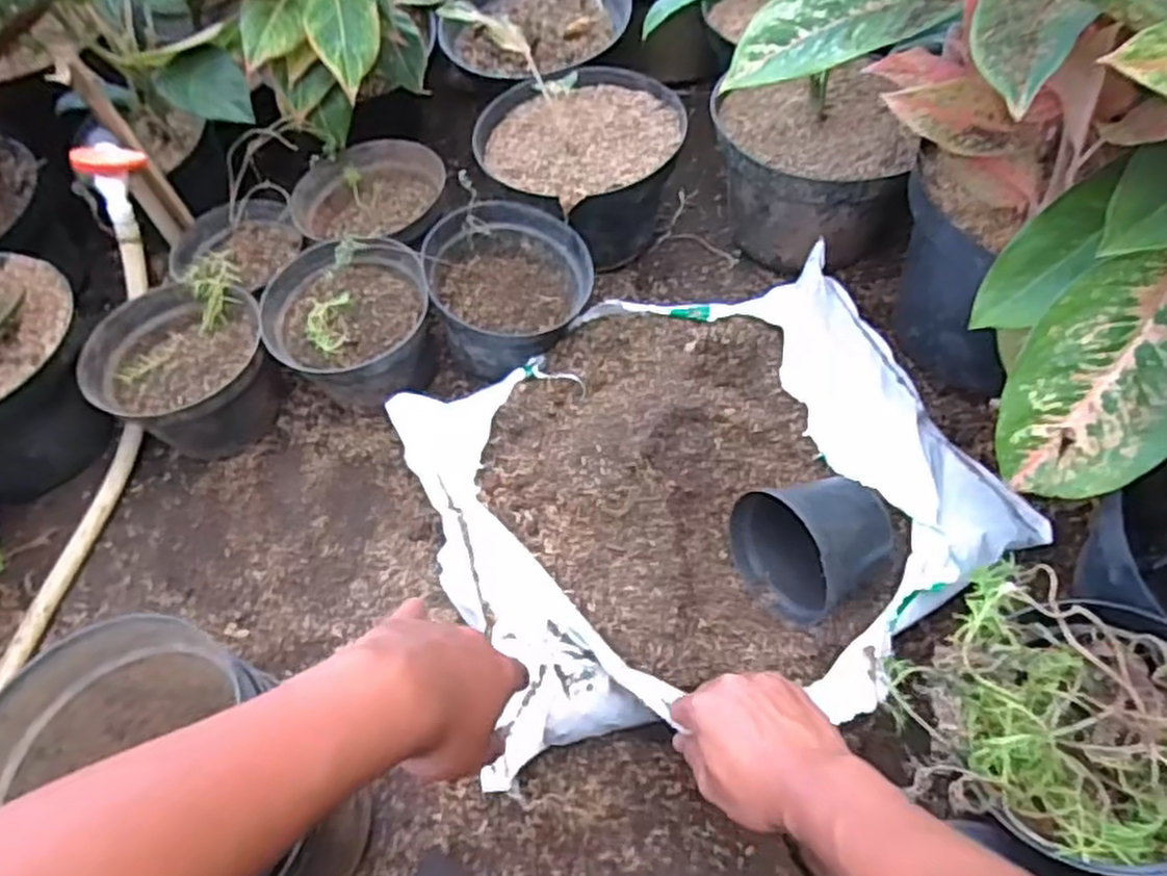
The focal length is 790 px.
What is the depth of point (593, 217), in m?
0.86
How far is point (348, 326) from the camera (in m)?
0.77
